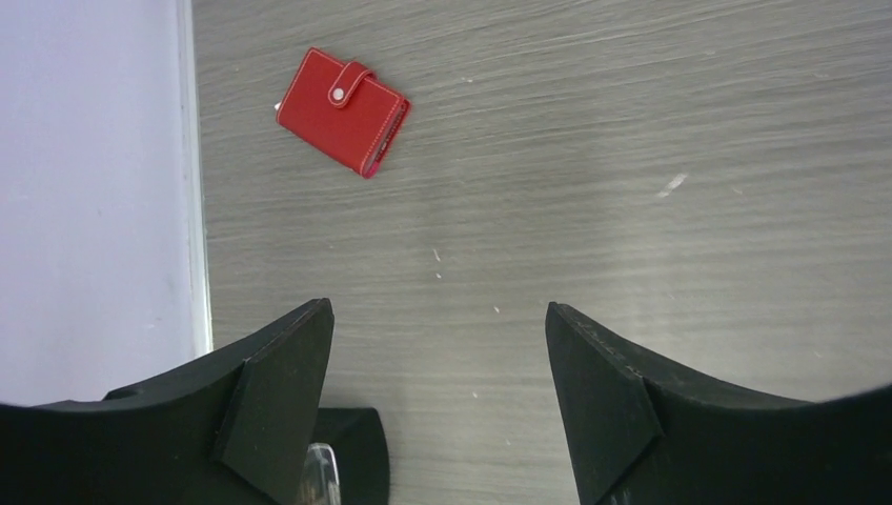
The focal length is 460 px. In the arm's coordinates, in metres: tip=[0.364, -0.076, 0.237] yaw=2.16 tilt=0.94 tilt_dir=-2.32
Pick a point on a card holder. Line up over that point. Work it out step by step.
Card holder: at (342, 109)
Going straight down, the gripper lands at: (522, 285)
Offset right in the image ≈ -0.149 m
Offset up in the image ≈ 0.148 m
Image right, in the arm's axes = (cos(yaw), sin(yaw)) = (cos(2.16), sin(2.16)) = (-0.556, 0.831)
Image up, in the arm's axes = (-sin(yaw), cos(yaw)) = (-0.831, -0.556)
Move = offset right × image right + offset up × image up = -0.149 × (-0.556, 0.831) + 0.148 × (-0.831, -0.556) = (-0.040, -0.206) m
Target = tip + move = (0.364, -0.076) + (-0.040, -0.206) = (0.324, -0.282) m
Distance to move = √((-0.040)² + (-0.206)²) = 0.210 m
Lined up before the move (within 0.02 m)? 0.210 ≥ 0.02, so no
